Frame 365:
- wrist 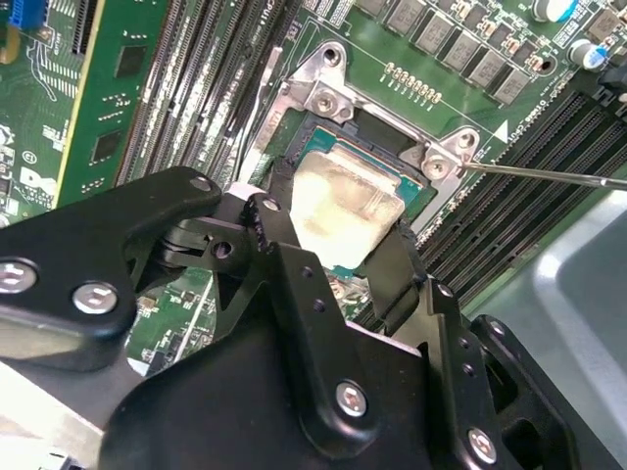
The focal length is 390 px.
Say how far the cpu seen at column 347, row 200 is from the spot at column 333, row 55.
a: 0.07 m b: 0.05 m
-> b
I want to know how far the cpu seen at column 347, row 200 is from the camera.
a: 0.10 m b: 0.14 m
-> b
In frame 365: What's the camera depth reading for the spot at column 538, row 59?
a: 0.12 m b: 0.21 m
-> a
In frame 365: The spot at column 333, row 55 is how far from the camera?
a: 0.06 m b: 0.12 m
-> b
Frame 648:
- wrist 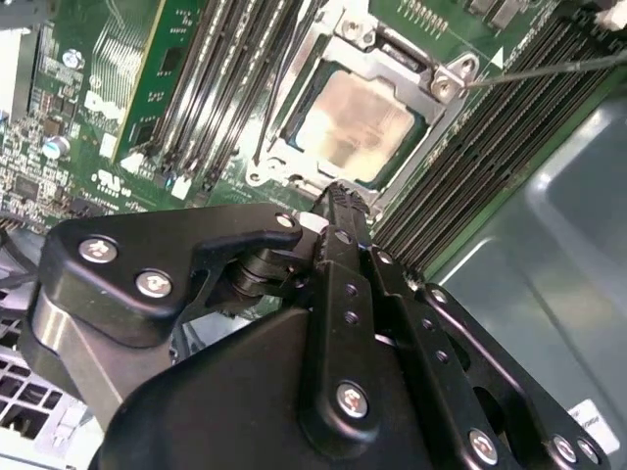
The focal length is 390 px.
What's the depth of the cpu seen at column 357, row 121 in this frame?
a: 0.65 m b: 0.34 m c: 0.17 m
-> c
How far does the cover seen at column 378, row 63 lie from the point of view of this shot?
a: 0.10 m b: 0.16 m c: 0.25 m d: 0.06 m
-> b
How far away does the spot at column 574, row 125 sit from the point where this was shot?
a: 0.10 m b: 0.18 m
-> b
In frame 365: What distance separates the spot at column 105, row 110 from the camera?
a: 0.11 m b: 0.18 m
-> a
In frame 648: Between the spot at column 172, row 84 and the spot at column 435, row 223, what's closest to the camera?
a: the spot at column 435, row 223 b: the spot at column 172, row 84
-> b
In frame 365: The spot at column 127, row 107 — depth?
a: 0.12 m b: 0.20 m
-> a
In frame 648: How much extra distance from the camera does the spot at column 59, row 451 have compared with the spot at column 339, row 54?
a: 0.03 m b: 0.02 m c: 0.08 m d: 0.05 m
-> d
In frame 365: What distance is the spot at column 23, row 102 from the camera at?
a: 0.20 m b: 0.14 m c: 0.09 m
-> b
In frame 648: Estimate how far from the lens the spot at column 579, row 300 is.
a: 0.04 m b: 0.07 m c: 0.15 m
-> c
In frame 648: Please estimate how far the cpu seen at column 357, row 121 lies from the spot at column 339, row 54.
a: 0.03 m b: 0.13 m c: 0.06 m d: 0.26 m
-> a
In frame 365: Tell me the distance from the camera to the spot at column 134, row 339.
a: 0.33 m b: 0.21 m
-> b
